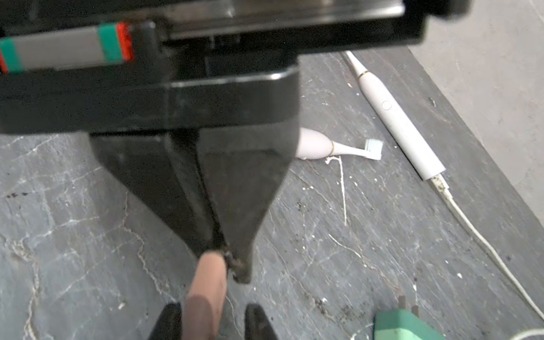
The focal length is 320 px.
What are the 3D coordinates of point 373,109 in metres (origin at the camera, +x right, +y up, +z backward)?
(0.120, 0.070, -0.408)

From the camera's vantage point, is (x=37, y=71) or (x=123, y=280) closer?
(x=37, y=71)

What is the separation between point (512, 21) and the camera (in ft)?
1.788

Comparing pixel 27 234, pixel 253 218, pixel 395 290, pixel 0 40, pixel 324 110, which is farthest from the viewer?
pixel 324 110

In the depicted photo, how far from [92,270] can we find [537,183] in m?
0.637

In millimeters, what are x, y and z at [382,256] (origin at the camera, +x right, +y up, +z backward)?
(87, -65, -290)

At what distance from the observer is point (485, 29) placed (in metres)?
0.567

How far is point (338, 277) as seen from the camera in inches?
9.78

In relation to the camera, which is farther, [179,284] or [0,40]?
[179,284]

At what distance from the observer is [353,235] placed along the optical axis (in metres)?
0.280

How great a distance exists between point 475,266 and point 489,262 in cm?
3.6

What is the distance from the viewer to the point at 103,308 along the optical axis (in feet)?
0.476

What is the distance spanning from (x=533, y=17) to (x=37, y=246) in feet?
2.229

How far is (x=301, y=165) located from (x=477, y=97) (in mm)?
457

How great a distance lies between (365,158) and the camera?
0.346 m

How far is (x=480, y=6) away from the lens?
0.566m

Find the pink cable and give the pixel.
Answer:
(206,286)

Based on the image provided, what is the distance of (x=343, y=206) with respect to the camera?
28.8 centimetres
